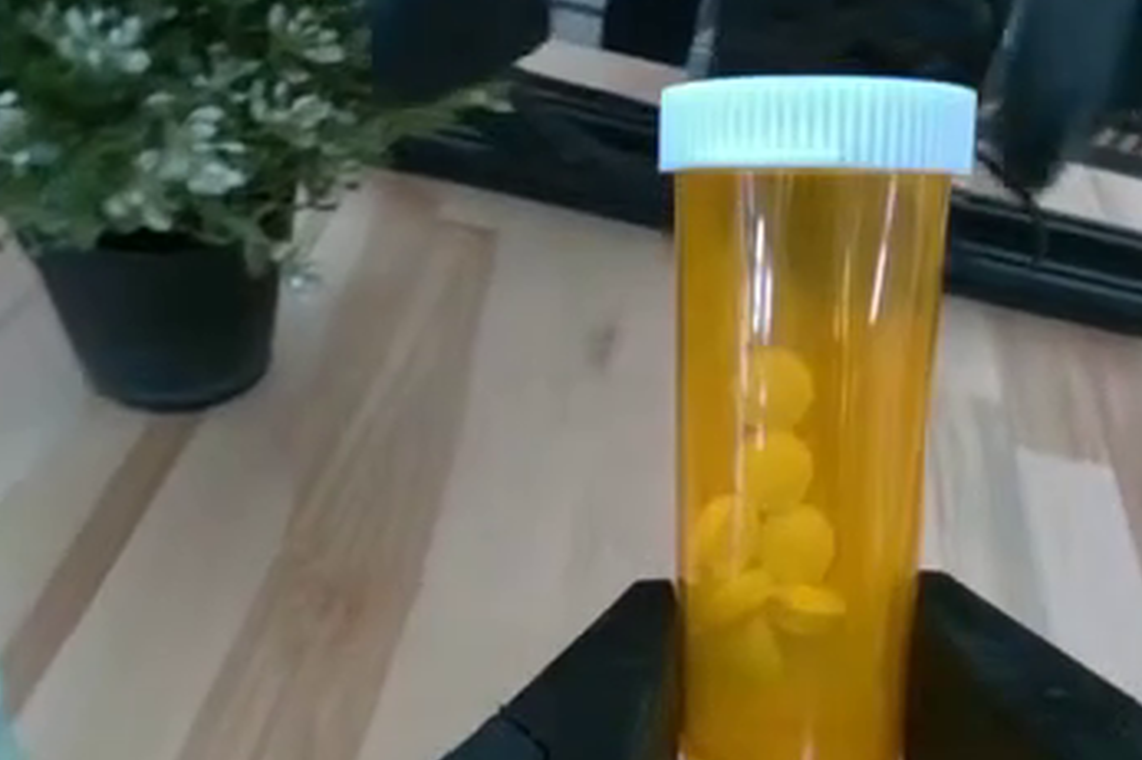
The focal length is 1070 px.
Is the white cap at (761, 123) sitting left or right of the potted plant in the photo? Format: JSON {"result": "right"}
If someone dragged the white cap at (761, 123) to the potted plant, would that drag bring the object closer to the camera or farther from it? Format: JSON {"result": "farther"}
